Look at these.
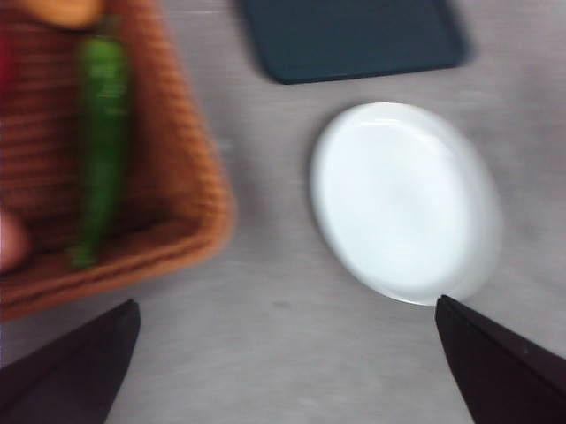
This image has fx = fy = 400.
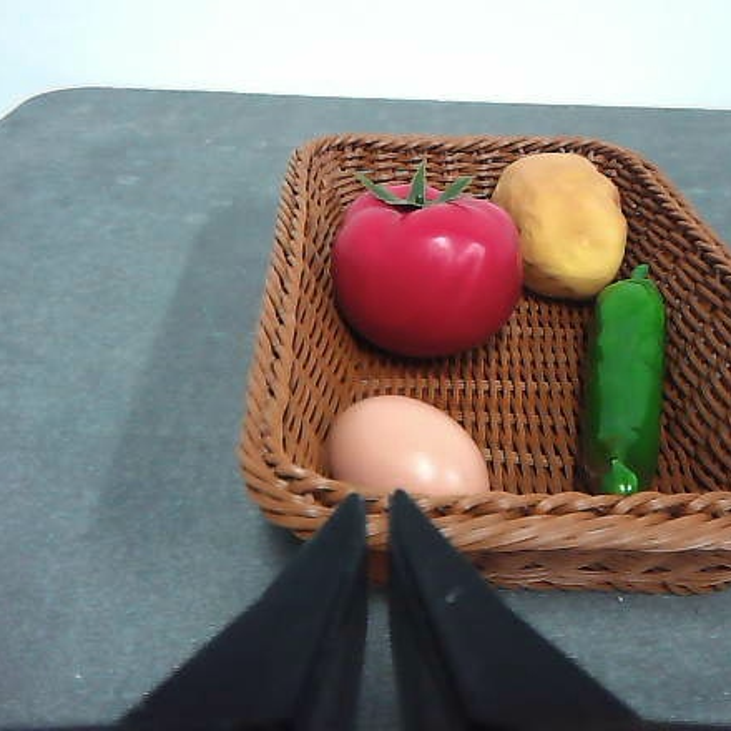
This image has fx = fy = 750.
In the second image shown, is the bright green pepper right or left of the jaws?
right
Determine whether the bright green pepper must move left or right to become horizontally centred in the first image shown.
right
